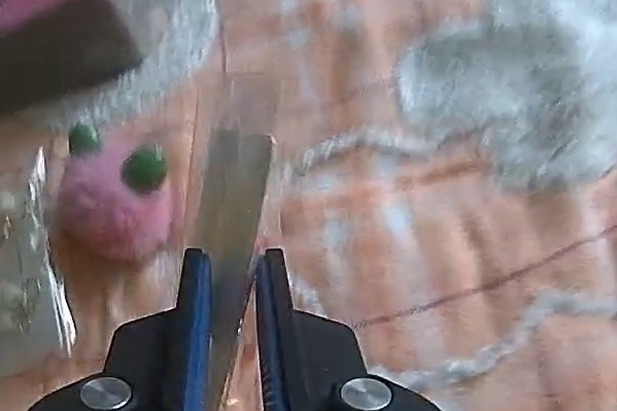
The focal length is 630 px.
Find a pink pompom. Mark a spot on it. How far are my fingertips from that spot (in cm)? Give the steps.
Where the fingertips would meet: at (240, 286), depth ≈ 12.9 cm
Pink pompom: at (102, 211), depth ≈ 18.7 cm
Ahead = object depth - fingertip depth = 18.7 - 12.9 = 5.8 cm
Right of the fingertips ≈ -4.1 cm
Down from the fingertips ≈ -0.6 cm
Straight-line distance = √(ahead² + right² + down²) = √(5.8² + (-4.1)² + (-0.6)²) = 7.1 cm
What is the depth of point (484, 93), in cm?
19.6
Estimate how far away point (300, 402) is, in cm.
7.9
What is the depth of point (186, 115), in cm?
23.0
